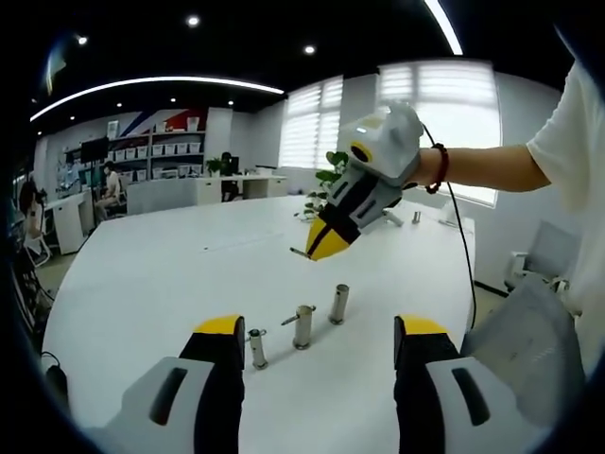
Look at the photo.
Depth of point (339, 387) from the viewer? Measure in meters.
About 0.180 meters from the camera.
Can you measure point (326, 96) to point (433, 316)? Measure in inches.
Somewhere around 146.3 inches.
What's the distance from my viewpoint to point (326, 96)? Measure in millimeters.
Approximately 3002 millimeters.
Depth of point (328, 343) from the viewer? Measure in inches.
It's 9.8 inches away.
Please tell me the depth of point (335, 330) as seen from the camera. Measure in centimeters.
Depth: 27.5 centimeters.
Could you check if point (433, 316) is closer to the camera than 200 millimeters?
nope
